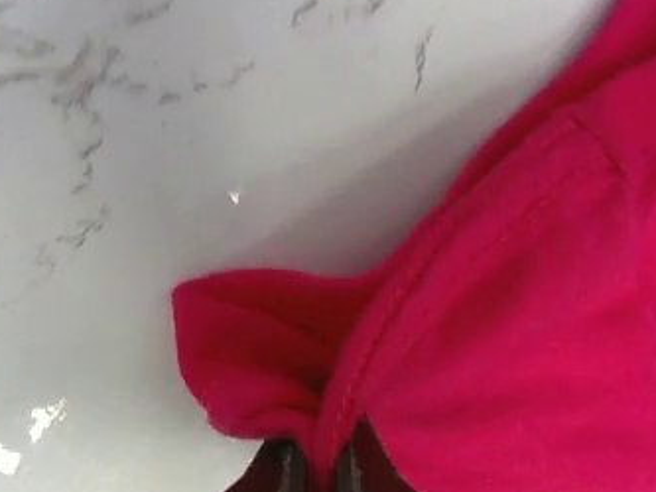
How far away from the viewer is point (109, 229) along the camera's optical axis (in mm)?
123

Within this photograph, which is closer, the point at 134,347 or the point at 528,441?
the point at 134,347

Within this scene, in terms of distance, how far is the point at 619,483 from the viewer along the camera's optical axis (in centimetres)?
17.8

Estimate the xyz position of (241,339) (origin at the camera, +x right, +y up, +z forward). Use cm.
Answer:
(-1.5, -1.7, 13.4)

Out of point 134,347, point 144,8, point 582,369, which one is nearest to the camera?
point 144,8

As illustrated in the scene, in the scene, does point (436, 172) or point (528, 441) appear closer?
point (436, 172)

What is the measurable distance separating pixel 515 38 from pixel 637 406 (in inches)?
3.44

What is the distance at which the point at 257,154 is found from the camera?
0.414 feet

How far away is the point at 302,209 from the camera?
133 mm

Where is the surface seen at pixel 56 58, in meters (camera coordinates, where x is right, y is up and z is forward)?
(-0.038, 0.026, 0.111)

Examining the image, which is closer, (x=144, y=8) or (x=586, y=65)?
(x=144, y=8)

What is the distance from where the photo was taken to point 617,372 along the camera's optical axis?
163mm

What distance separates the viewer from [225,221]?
12.9cm

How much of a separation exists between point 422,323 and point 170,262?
0.046m

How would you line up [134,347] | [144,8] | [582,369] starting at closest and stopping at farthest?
1. [144,8]
2. [134,347]
3. [582,369]

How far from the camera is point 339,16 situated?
0.122 metres

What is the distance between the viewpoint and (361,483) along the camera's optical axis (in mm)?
102

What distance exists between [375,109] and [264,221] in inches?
1.02

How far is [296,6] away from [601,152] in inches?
2.40

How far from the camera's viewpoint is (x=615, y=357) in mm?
161

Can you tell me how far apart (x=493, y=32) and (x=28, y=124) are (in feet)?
0.246

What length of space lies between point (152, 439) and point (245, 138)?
2.31 inches

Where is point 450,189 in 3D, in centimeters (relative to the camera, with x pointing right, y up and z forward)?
(2.2, 1.0, 14.1)
